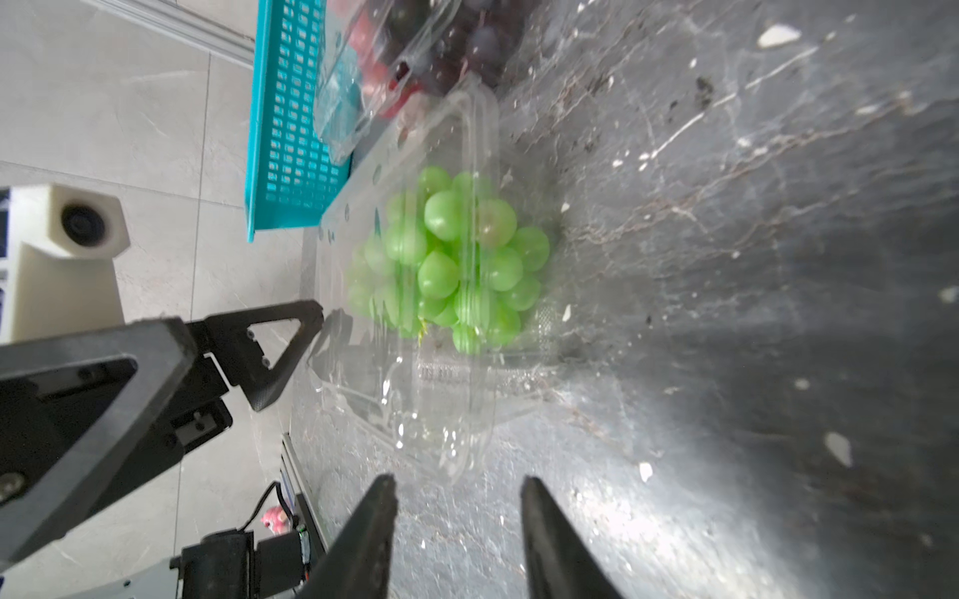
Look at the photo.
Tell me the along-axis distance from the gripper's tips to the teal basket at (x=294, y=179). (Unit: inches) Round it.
approx. 13 in
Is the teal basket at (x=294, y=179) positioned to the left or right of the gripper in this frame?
left
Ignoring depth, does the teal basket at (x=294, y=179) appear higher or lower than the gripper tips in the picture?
higher
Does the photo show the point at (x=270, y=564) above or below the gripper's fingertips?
below
